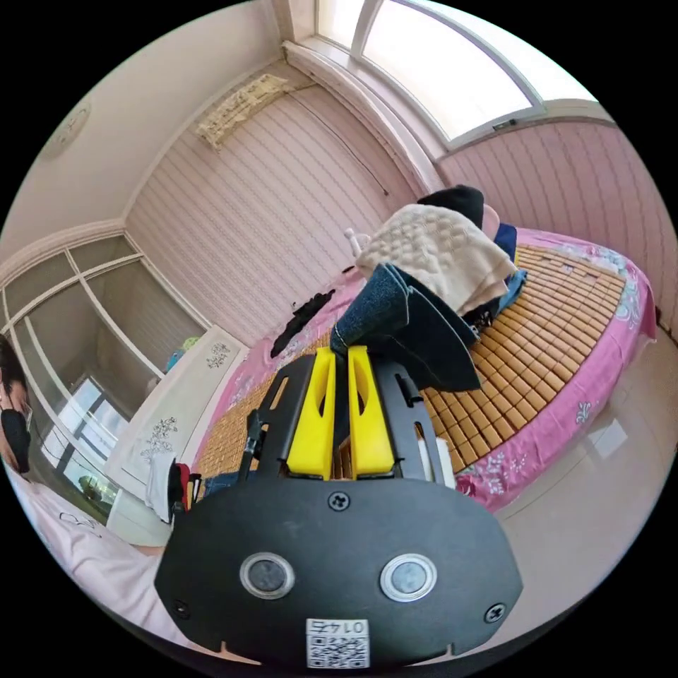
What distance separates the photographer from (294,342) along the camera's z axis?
4.294 feet

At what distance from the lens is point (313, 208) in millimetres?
1608

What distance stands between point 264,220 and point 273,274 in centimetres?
55.6

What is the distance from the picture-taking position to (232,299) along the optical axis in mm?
1992

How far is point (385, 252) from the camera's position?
402mm

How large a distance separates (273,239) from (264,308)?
29.99 inches

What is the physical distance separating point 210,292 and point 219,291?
0.126 metres

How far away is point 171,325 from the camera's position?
6.097ft

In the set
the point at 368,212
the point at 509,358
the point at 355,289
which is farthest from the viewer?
the point at 368,212

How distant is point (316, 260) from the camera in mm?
1886

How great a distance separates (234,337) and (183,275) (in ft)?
3.230

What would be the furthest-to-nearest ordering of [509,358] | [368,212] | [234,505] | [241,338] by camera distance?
[241,338]
[368,212]
[509,358]
[234,505]

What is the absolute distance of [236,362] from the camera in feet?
6.622

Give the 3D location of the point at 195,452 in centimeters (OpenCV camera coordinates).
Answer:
(-110.5, 81.7, 114.2)

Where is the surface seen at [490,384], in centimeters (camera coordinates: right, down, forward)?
(29.1, 7.6, 31.2)

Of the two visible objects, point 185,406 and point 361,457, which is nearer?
point 361,457

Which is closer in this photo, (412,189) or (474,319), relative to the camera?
(474,319)

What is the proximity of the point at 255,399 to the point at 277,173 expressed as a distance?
6.389 feet

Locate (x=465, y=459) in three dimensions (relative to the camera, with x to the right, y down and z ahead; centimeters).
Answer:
(21.1, 19.1, 25.9)

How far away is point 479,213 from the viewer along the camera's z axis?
29.0 cm

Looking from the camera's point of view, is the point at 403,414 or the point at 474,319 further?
the point at 474,319

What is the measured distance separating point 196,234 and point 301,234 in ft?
3.809

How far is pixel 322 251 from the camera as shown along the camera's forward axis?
1.842 m
